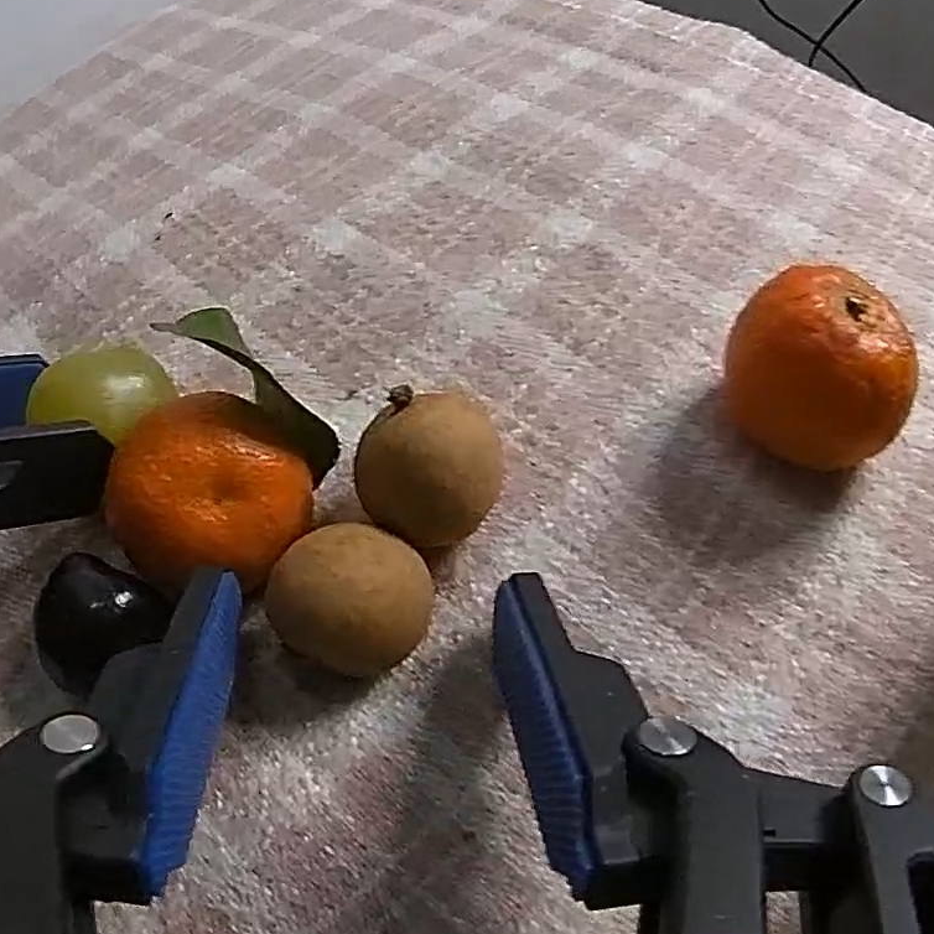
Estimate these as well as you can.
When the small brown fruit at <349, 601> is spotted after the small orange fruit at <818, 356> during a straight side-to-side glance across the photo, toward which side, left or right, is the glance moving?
left

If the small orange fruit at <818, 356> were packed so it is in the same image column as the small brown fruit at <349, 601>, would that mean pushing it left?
yes

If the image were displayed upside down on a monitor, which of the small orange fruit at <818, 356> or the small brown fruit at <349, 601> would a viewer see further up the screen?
the small brown fruit

